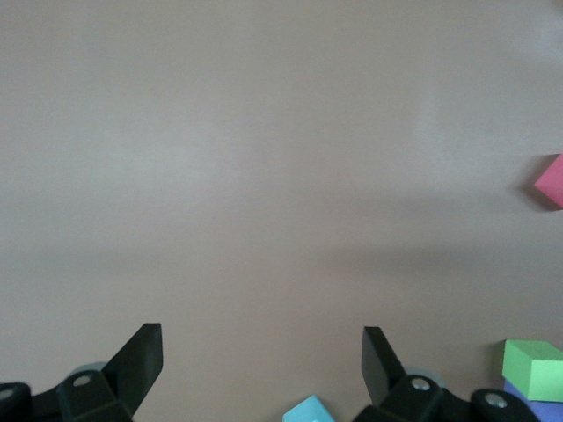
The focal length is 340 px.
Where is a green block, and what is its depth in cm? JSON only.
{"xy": [532, 367], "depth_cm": 47.0}
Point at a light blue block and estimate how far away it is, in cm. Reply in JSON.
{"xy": [303, 409], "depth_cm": 52.8}
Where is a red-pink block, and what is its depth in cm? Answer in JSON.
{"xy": [550, 184], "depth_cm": 47.6}
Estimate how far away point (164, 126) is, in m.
0.508
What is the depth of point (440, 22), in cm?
48.4
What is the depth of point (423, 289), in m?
0.523
